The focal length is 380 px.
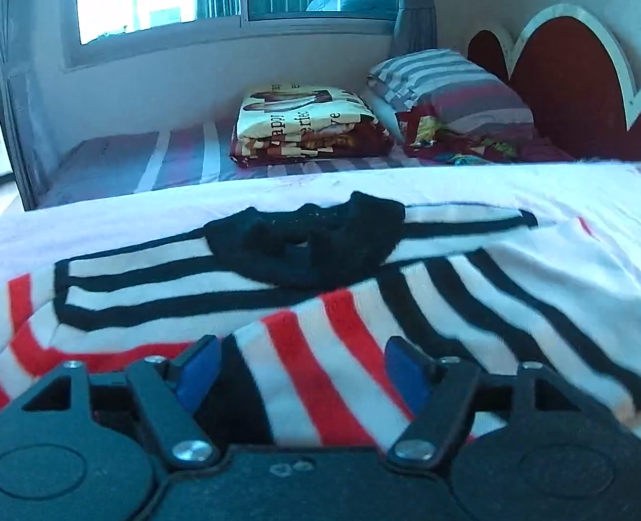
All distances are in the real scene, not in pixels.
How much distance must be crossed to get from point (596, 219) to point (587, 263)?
0.399 feet

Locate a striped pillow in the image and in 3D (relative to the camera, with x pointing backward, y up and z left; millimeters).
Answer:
(446, 87), at (-1168, 605, -448)

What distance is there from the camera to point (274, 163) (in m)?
1.117

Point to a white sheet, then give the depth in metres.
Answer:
[618,203], 0.353 metres

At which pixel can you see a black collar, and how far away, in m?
[309, 239], 0.268 m

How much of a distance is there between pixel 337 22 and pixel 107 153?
3.878 feet

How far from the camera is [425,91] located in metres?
1.198

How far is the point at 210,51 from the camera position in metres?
1.410

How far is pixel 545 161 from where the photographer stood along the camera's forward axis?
111.1 cm

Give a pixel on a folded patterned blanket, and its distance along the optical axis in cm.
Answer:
[309, 122], 108.0 cm

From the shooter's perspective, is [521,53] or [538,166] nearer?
[538,166]

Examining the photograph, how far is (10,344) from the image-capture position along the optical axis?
0.167 meters

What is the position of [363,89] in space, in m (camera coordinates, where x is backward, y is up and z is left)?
(-1.651, 0.813, -0.211)

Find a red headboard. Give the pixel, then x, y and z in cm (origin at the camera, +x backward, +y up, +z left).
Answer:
(583, 87), at (-103.5, 63.7, -99.2)

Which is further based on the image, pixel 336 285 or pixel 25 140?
pixel 25 140

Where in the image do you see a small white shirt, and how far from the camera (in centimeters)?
(492, 284), 22.6 centimeters

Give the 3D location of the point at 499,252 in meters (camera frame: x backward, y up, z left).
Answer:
(-0.249, 0.006, -0.129)

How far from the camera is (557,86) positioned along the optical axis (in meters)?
1.160

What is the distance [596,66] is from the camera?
937 mm

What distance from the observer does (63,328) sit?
186 millimetres

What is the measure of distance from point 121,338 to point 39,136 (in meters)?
1.660

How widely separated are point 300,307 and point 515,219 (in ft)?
0.686

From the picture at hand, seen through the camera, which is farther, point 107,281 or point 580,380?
point 107,281
